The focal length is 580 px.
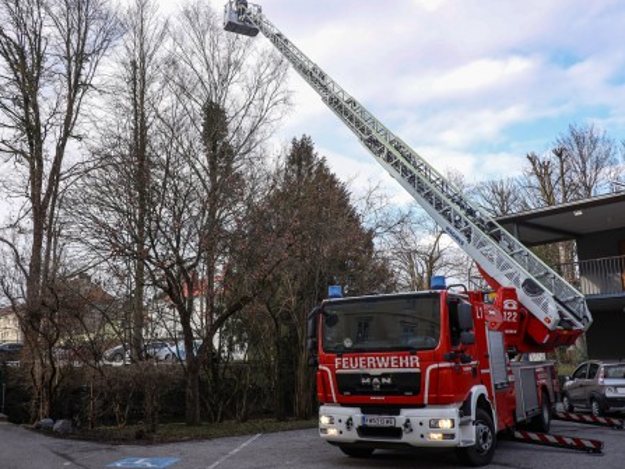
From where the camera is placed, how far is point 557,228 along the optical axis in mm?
22986

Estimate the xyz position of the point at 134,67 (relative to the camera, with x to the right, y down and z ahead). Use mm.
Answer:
(-6026, -5645, 19159)

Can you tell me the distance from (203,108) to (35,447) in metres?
12.4

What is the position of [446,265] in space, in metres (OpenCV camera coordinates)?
(7.60, 1.76, 33.77)

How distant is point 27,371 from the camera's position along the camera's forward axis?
1447cm

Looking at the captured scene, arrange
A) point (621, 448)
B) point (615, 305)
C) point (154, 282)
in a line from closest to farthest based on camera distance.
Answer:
point (621, 448) → point (154, 282) → point (615, 305)

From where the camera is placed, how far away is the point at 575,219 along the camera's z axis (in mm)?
21516

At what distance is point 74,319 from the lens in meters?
13.0

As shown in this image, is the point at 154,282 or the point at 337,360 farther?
the point at 154,282

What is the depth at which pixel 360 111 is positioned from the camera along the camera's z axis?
2331 cm

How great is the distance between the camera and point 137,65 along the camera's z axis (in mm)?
19290

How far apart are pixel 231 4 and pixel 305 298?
18.0 metres

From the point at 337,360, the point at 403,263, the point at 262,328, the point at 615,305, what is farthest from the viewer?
the point at 403,263

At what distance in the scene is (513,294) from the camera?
12.3 meters

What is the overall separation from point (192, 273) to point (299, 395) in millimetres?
5028

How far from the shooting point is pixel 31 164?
821 inches

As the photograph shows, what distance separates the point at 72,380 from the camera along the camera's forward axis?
14.0 metres

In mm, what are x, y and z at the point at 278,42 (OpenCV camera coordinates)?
(-1584, -8877, 26782)

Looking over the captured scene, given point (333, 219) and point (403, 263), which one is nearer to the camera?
point (333, 219)

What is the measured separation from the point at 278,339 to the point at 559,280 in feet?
25.9

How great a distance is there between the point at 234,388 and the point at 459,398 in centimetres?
1008

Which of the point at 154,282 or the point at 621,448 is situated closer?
the point at 621,448

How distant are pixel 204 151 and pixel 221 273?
3.92 metres
